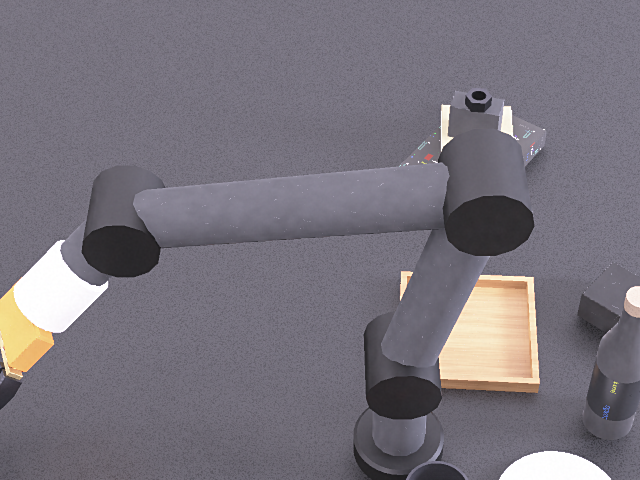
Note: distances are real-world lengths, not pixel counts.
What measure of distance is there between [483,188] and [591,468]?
1.601 feet

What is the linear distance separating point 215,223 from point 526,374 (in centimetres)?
51.2

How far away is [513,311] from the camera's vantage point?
5.175 ft

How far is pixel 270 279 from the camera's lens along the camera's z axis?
1.628 metres

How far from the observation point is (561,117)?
72.37 inches

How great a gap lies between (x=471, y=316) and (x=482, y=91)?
0.328 metres

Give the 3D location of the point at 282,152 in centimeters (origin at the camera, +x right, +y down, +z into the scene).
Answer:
(-5.6, -13.1, 179.8)

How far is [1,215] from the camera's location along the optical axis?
172.0 centimetres

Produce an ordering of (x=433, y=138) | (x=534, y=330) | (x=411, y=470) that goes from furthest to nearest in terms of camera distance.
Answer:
(x=433, y=138) → (x=534, y=330) → (x=411, y=470)

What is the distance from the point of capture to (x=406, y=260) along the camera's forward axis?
1.646m

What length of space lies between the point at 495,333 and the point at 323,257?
0.859 feet

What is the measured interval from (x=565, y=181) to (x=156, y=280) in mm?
605

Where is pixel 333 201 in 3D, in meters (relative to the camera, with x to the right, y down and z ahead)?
(0.013, -0.037, 1.147)

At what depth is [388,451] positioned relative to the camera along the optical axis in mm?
1392

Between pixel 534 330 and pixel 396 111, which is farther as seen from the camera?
pixel 396 111

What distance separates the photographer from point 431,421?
1.425 m

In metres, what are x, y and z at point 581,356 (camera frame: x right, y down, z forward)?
(0.333, 0.148, 1.529)

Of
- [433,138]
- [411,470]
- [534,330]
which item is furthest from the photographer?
[433,138]

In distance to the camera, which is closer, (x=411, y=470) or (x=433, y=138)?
(x=411, y=470)

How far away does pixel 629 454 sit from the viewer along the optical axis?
142.9cm

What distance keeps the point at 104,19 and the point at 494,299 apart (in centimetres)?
86.5

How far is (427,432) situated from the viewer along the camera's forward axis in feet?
4.641

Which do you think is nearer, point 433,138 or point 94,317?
point 94,317
